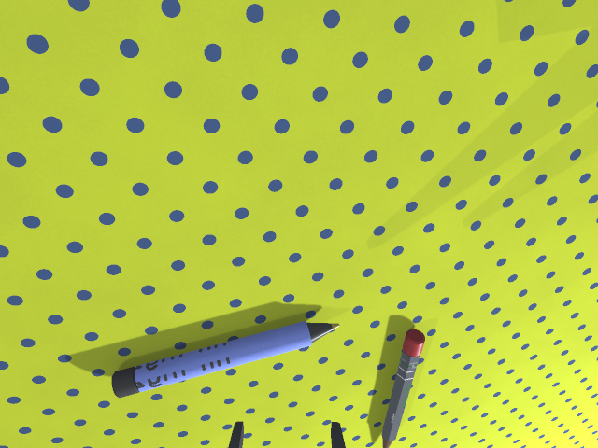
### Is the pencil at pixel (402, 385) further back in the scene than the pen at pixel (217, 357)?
yes

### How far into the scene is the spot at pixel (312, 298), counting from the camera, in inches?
Its depth is about 7.7 inches.

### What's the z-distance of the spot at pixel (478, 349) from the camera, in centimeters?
I'd estimate 25.0 centimeters.

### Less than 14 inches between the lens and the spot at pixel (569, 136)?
yes

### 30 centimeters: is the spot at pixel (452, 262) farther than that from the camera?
no

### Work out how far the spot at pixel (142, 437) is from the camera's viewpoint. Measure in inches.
The depth is 8.8 inches.

